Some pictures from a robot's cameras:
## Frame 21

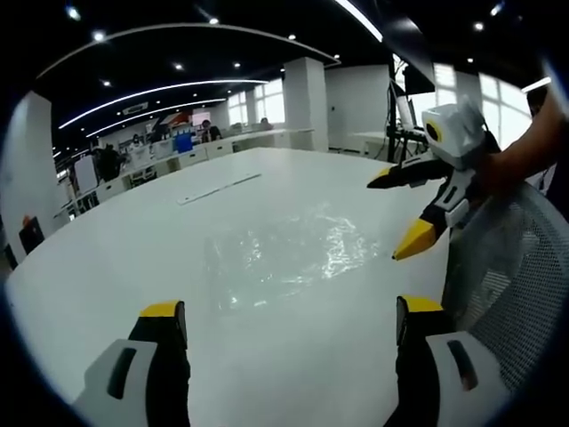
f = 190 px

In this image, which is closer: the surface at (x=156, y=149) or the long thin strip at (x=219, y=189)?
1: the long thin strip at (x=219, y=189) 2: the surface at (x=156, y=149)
1
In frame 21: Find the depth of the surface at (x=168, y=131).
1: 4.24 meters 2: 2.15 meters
1
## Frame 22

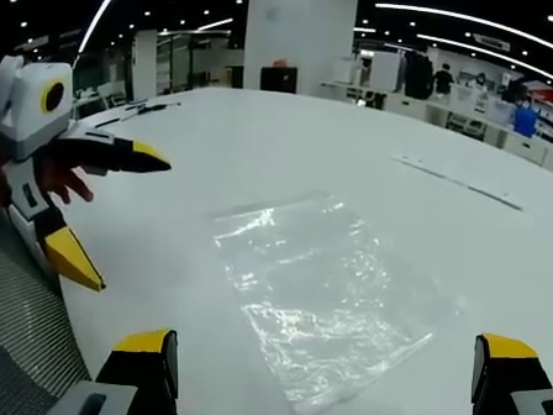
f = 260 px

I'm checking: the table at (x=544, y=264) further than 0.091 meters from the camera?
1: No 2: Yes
2
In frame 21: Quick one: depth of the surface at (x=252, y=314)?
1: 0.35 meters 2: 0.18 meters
2
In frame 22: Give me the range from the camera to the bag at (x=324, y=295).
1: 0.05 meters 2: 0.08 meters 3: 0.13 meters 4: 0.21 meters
4
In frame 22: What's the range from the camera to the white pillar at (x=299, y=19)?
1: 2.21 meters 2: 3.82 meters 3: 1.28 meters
1
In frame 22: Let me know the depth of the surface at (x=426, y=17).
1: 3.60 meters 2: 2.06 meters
1
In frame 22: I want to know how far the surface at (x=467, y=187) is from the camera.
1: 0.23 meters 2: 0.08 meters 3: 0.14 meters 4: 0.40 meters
4
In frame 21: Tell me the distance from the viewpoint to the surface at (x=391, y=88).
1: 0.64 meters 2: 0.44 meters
1
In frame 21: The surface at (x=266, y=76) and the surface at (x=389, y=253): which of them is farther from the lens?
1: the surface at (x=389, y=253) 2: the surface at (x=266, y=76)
2
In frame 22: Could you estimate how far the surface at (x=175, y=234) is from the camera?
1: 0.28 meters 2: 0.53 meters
1
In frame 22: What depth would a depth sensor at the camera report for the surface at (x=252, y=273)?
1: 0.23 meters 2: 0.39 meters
1
